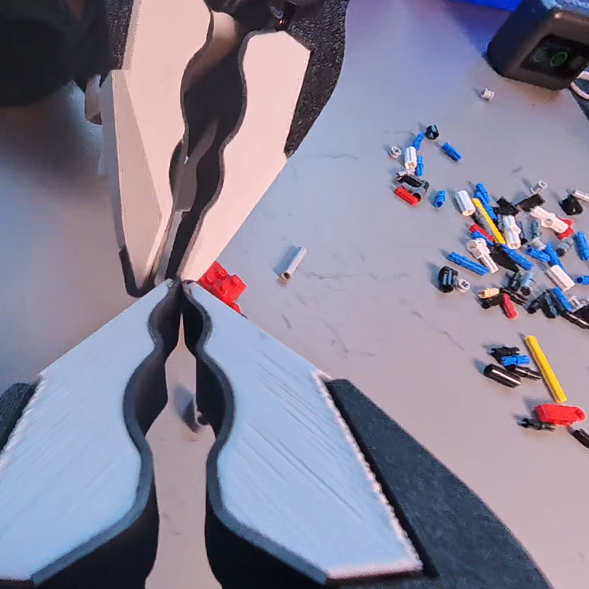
Q: What's nearer the camera in this picture, the surface at 52,354 or the grey counter at 398,386?
[A] the surface at 52,354 [B] the grey counter at 398,386
A: [A]
Q: Find how much deeper the surface at 453,276 is than the surface at 419,375 in this image.
[A] 0.023 meters [B] 0.048 meters
A: [B]
Q: How much distance separates the camera from the surface at 441,453?
[A] 0.382 meters [B] 0.248 meters
A: [B]
Q: What's the range from the camera to the surface at 384,30?
[A] 0.487 meters [B] 0.706 meters [C] 1.486 meters [D] 1.024 meters
A: [A]
Q: From this vantage point, how far off is the surface at 394,130?
[A] 0.200 meters [B] 0.798 meters [C] 0.399 meters [D] 1.596 meters
A: [C]
Q: the depth at the surface at 390,222?
[A] 1.485 meters [B] 0.335 meters [C] 0.705 meters [D] 0.159 meters
A: [B]
